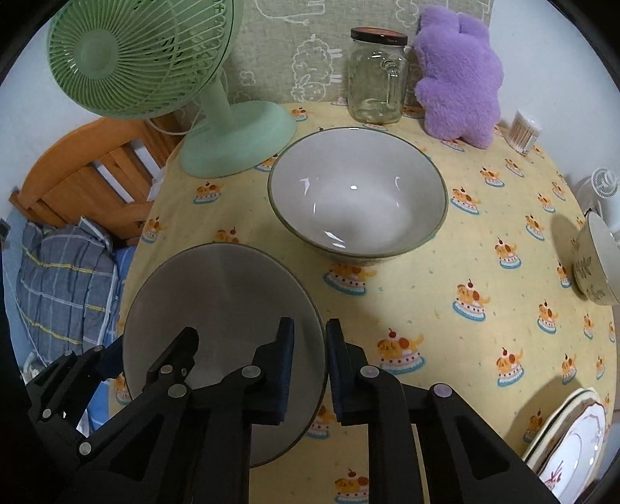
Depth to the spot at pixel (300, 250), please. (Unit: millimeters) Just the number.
210
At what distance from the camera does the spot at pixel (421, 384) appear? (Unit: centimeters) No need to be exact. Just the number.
15
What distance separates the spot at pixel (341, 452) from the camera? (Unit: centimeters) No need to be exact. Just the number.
14
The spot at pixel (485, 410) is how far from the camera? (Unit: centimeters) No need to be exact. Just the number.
13
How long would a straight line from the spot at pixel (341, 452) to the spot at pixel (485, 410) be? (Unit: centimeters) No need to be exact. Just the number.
13
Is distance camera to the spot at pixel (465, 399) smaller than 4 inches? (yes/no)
No.
